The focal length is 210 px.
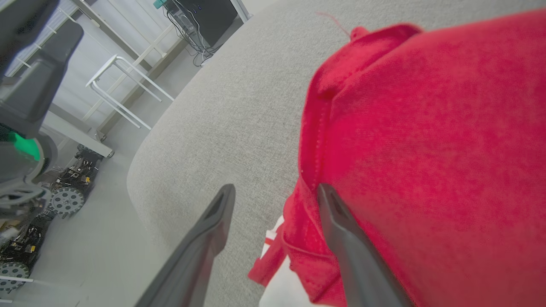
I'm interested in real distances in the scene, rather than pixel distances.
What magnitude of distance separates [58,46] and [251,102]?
0.152m

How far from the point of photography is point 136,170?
333 mm

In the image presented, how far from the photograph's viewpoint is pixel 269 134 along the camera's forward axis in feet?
0.596

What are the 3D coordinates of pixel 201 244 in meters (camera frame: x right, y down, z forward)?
(-0.024, 0.024, 0.069)

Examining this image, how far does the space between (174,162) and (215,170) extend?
3.61 inches

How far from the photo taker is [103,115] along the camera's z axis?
1765 millimetres

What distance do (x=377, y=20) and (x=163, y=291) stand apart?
9.46 inches

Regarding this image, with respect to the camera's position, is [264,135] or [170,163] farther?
[170,163]

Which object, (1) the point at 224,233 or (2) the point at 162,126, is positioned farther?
(2) the point at 162,126

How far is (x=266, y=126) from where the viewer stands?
0.190 metres

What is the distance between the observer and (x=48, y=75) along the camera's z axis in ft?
0.399

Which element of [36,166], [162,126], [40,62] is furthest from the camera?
[162,126]

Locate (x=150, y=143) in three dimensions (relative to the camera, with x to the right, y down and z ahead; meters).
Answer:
(-0.210, -0.047, 0.362)

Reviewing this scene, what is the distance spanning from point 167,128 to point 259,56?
0.187 metres

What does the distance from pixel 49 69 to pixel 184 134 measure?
0.168 meters

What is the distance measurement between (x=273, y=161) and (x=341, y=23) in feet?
0.564

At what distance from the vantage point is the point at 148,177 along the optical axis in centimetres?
28.9

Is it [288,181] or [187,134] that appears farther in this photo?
[187,134]

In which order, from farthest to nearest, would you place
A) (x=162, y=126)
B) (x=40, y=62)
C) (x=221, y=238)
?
(x=162, y=126) > (x=40, y=62) > (x=221, y=238)

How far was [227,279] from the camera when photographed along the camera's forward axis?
13.3 cm

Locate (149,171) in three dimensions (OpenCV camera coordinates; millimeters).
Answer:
(-174, 1, 298)

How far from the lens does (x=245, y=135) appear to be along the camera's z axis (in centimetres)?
20.2

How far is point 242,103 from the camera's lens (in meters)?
0.238
